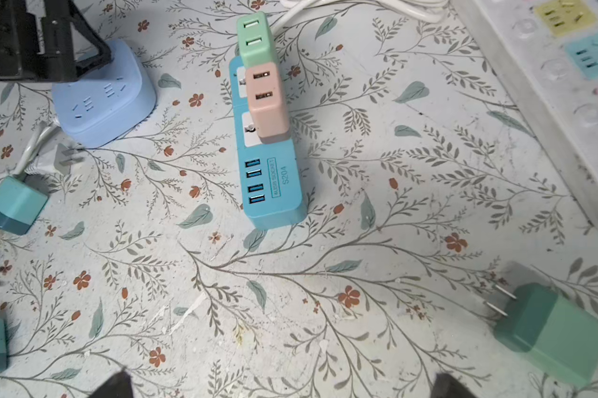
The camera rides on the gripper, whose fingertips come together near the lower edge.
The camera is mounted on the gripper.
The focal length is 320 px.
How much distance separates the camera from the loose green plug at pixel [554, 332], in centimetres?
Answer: 19.3
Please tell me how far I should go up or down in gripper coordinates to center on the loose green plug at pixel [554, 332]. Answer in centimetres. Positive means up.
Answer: -6.3
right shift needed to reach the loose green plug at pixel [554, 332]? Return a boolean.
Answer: True
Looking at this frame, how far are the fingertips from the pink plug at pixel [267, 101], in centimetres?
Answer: 18.3
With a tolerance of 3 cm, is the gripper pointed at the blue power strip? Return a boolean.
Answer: True
